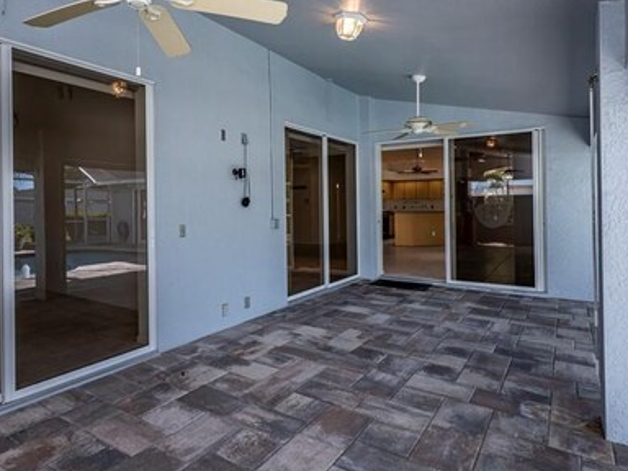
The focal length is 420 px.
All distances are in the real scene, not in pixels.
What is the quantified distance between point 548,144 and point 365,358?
4.00 m

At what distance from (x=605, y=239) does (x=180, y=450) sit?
2.48 meters

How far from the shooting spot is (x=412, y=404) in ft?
9.36

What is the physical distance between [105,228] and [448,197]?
4.77m

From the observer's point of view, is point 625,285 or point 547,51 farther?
point 547,51

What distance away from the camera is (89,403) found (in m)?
2.59

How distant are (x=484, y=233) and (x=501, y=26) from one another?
3.69 metres

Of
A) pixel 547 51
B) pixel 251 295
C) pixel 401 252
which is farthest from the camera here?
pixel 401 252

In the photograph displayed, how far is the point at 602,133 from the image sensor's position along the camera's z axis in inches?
97.6

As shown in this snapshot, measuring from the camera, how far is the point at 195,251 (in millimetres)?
3747

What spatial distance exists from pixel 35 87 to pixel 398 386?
330 centimetres

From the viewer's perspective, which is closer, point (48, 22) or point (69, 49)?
point (48, 22)

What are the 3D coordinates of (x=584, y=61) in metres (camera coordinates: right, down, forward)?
(2.18, -1.47, 3.84)

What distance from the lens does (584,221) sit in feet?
19.0

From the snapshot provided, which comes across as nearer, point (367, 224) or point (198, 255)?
point (198, 255)

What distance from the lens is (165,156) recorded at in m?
3.42

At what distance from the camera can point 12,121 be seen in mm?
2352

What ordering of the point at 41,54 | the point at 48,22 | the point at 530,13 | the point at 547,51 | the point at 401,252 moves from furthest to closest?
the point at 401,252
the point at 547,51
the point at 530,13
the point at 41,54
the point at 48,22

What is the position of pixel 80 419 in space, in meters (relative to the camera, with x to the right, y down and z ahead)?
(-1.39, 1.09, 2.39)

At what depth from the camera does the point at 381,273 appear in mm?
7196

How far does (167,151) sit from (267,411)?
2.18 m

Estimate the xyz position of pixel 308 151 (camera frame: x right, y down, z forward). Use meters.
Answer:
(-0.12, -1.15, 5.67)

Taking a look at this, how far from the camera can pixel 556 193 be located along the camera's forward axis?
19.2 ft
